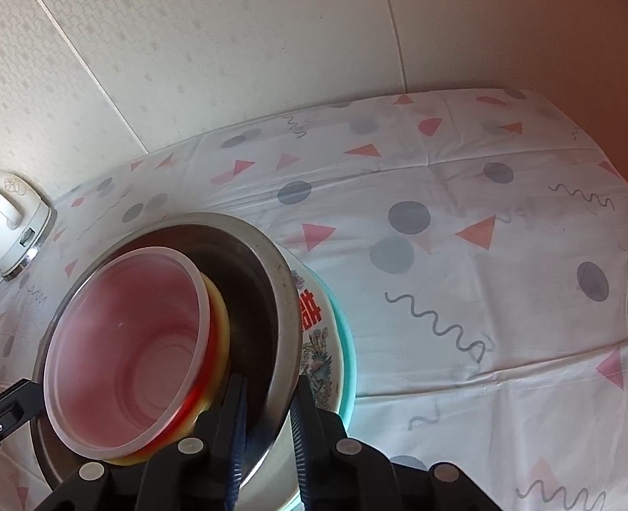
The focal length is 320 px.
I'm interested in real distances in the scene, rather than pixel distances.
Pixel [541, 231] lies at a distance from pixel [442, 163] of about 103mm.
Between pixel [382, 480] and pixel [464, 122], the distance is 333mm.
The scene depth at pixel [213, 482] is 59mm.
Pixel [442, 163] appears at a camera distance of 260mm.
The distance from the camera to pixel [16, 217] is 307mm.
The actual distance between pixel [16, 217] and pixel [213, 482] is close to 475mm.
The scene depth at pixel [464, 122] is 293mm.
